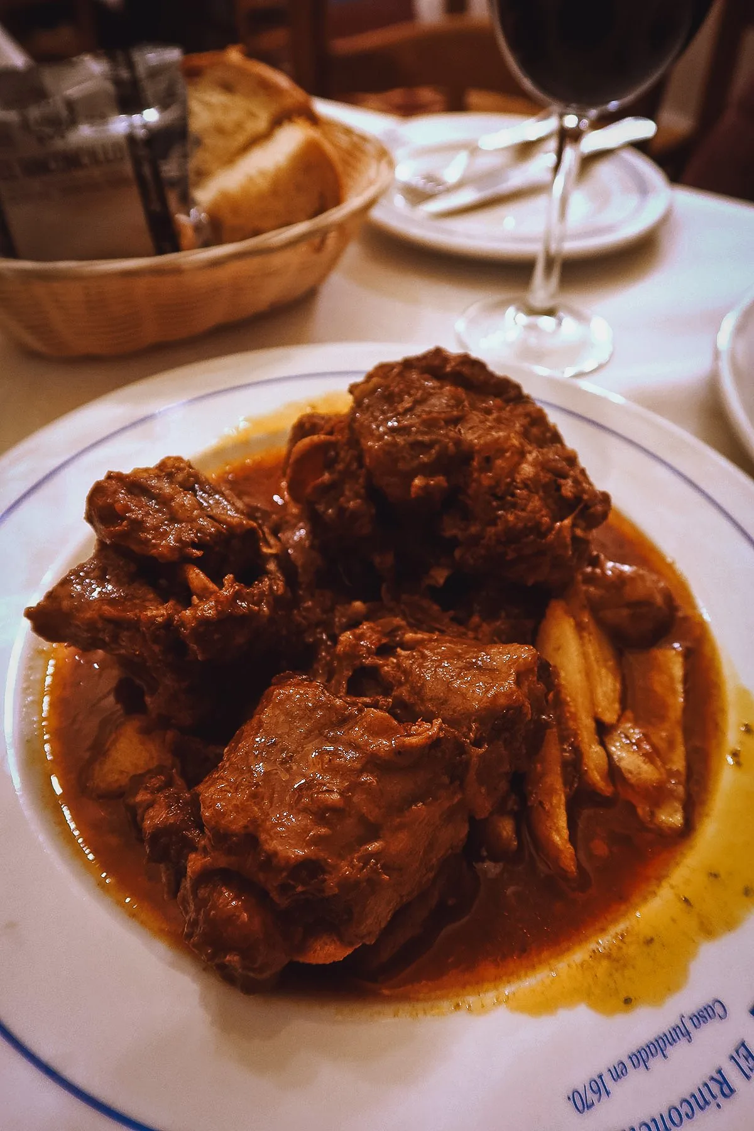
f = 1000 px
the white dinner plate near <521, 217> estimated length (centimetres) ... 17.4
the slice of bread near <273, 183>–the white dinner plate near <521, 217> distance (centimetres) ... 17.5
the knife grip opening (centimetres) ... 1.8
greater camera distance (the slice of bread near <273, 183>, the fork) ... fork
